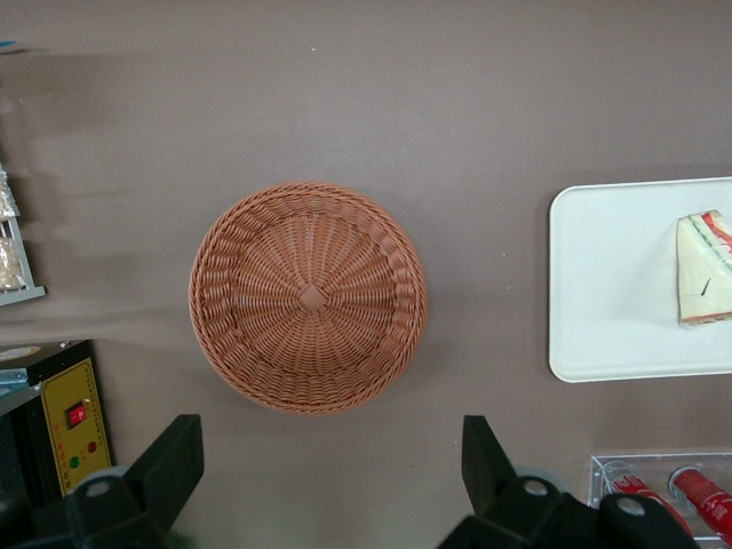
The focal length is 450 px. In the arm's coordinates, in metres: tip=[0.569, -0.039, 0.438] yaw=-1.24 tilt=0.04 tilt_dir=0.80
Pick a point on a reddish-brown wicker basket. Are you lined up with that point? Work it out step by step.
Reddish-brown wicker basket: at (309, 296)
Where the gripper would land: (364, 279)
Offset right in the image ≈ -0.074 m
Offset up in the image ≈ -0.022 m
Image right, in the arm's axes = (cos(yaw), sin(yaw)) = (cos(-1.24), sin(-1.24)) = (0.325, -0.946)
Image up, in the arm's axes = (-sin(yaw), cos(yaw)) = (0.946, 0.325)
Move = offset right × image right + offset up × image up = -0.074 × (0.325, -0.946) + (-0.022) × (0.946, 0.325) = (-0.045, 0.063) m
Goal = tip + move = (0.569, -0.039) + (-0.045, 0.063) = (0.524, 0.024) m
Length of the move = √((-0.045)² + 0.063²) = 0.077 m
Lined up (within 0.02 m)? 0.077 ≥ 0.02, so no
